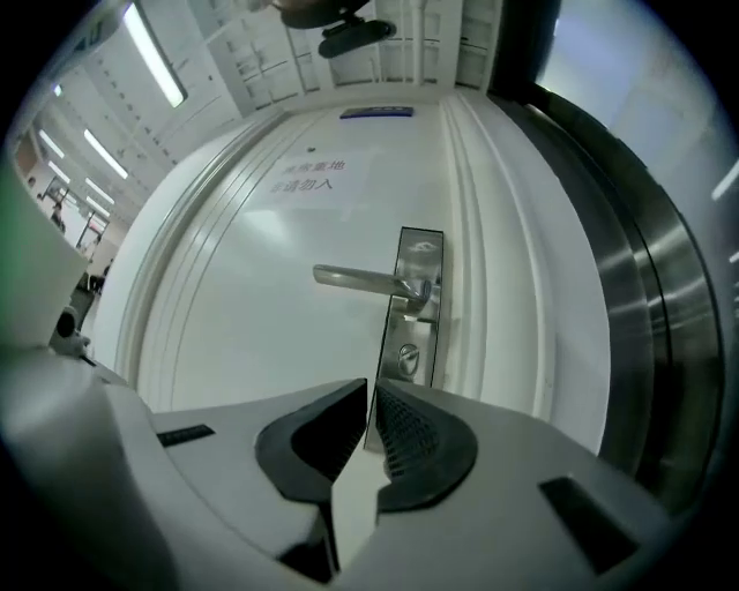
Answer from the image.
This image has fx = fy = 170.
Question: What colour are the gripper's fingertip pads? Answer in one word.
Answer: Black

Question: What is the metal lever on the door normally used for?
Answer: Opening the door

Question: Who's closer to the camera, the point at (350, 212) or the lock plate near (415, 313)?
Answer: the lock plate near (415, 313)

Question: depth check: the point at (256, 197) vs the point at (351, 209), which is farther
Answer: the point at (256, 197)

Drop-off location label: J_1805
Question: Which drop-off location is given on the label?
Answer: J_1805

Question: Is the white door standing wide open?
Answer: No, it's closed

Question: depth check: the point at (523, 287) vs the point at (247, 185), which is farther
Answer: the point at (247, 185)

